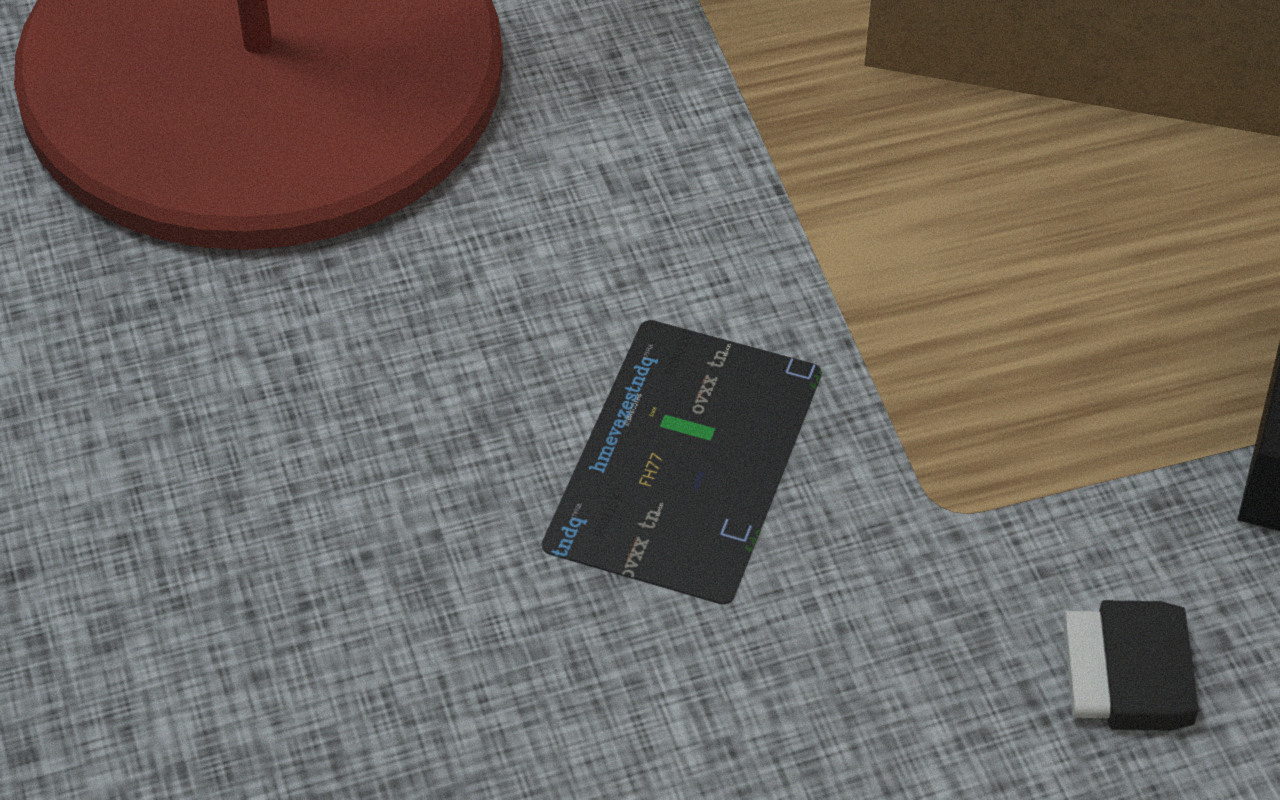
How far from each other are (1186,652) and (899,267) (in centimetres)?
15.3

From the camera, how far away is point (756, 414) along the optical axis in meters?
0.744

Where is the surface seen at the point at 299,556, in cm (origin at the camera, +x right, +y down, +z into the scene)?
(-9.1, 4.2, 71.4)

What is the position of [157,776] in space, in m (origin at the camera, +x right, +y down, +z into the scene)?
(-0.121, 0.094, 0.672)

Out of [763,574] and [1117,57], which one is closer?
[763,574]

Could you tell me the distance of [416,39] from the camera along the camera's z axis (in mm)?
816

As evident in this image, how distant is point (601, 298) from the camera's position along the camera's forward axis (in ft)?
2.529

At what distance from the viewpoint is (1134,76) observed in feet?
2.649

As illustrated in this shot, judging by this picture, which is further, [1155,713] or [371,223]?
[371,223]

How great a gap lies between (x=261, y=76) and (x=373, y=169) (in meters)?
0.052

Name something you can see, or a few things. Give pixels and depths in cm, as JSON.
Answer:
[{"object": "card", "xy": [683, 462], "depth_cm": 73.3}]

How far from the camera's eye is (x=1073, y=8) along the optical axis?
792 mm

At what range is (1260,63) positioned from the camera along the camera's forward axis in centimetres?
79.2

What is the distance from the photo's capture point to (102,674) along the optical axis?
27.17 inches

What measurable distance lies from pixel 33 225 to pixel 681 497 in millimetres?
214

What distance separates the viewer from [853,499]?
0.727 meters

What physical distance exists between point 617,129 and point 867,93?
0.078 metres

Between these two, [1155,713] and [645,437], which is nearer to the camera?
[1155,713]
